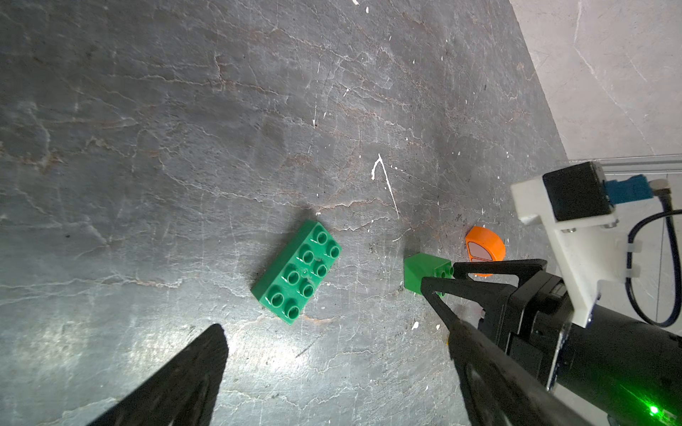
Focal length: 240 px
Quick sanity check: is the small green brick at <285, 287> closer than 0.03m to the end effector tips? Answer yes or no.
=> no
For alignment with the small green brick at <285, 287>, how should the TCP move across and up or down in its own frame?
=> 0.037m left; 0.033m down
